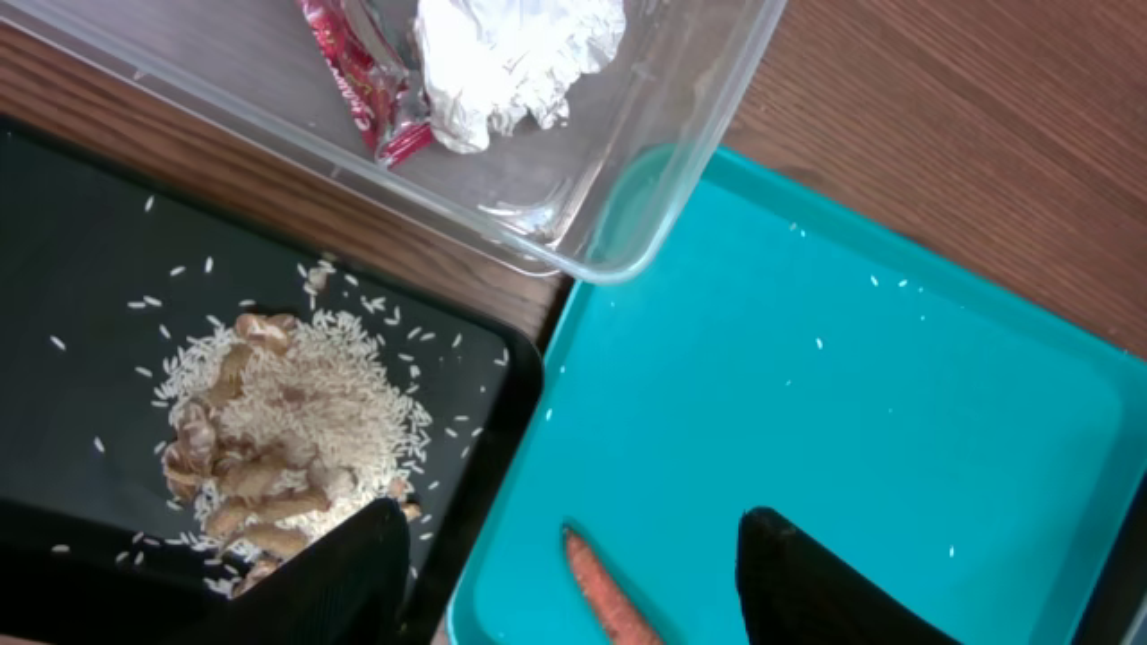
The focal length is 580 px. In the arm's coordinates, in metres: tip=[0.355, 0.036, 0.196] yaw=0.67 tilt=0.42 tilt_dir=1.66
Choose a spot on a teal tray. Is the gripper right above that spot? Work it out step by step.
Teal tray: at (861, 395)
Spot straight below the gripper: (477, 350)
Error right in the image ≈ 0.223 m
Error up in the image ≈ -0.033 m
Image right, in the arm's axes = (cos(yaw), sin(yaw)) = (cos(0.67), sin(0.67)) = (0.784, 0.621)
Image up, in the arm's axes = (-sin(yaw), cos(yaw)) = (-0.621, 0.784)
Move = error right * image right + error up * image up = 0.223 * (0.784, 0.621) + (-0.033) * (-0.621, 0.784) = (0.195, 0.113) m
New position = tip + move = (0.355, 0.036) + (0.195, 0.113) = (0.550, 0.149) m
Length of the move = sqrt(0.195^2 + 0.113^2) = 0.225 m
Lined up (within 0.02 m)? 0.225 >= 0.02, so no
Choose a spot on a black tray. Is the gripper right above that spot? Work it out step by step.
Black tray: at (72, 251)
Spot straight below the gripper: (477, 350)
Error right in the image ≈ -0.168 m
Error up in the image ≈ 0.047 m
Image right, in the arm's axes = (cos(yaw), sin(yaw)) = (cos(0.67), sin(0.67)) = (0.784, 0.621)
Image up, in the arm's axes = (-sin(yaw), cos(yaw)) = (-0.621, 0.784)
Move = error right * image right + error up * image up = -0.168 * (0.784, 0.621) + 0.047 * (-0.621, 0.784) = (-0.161, -0.067) m
New position = tip + move = (0.355, 0.036) + (-0.161, -0.067) = (0.194, -0.031) m
Length of the move = sqrt((-0.161)^2 + (-0.067)^2) = 0.174 m
Lined up (within 0.02 m)? 0.174 >= 0.02, so no
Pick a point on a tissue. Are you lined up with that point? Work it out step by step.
Tissue: at (513, 63)
Spot straight below the gripper: (477, 350)
Error right in the image ≈ 0.014 m
Error up in the image ≈ 0.127 m
Image right, in the arm's axes = (cos(yaw), sin(yaw)) = (cos(0.67), sin(0.67)) = (0.784, 0.621)
Image up, in the arm's axes = (-sin(yaw), cos(yaw)) = (-0.621, 0.784)
Move = error right * image right + error up * image up = 0.014 * (0.784, 0.621) + 0.127 * (-0.621, 0.784) = (-0.068, 0.108) m
New position = tip + move = (0.355, 0.036) + (-0.068, 0.108) = (0.287, 0.144) m
Length of the move = sqrt((-0.068)^2 + 0.108^2) = 0.128 m
Lined up (within 0.02 m)? 0.128 >= 0.02, so no
